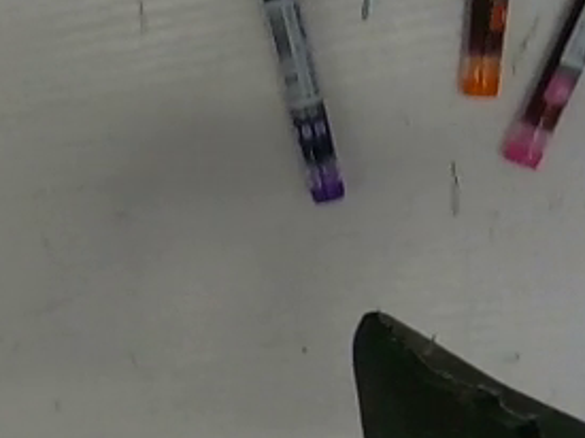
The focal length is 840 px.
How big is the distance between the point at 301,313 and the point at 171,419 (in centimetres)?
5.5

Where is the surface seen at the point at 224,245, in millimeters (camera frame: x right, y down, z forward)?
(-21, 8, 253)

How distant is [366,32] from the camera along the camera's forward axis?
0.24 metres

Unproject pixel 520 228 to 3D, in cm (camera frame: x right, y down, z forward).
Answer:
(6.4, 0.3, 25.3)

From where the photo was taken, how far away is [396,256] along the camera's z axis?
254 mm

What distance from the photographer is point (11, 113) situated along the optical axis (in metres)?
0.24

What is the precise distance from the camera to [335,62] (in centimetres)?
24.0

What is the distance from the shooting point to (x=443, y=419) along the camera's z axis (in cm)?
10.9

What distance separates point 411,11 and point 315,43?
27 mm

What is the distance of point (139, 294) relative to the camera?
25.6 centimetres

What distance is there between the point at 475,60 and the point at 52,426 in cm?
17.2

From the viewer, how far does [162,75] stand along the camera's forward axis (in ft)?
0.79

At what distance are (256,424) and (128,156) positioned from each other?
0.09 m

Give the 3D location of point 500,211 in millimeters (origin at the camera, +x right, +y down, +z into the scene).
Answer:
(59, -2, 252)

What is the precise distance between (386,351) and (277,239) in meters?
0.12

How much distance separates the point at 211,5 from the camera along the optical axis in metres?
0.24

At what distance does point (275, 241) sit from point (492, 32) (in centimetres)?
8.3

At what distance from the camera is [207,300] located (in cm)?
25.6
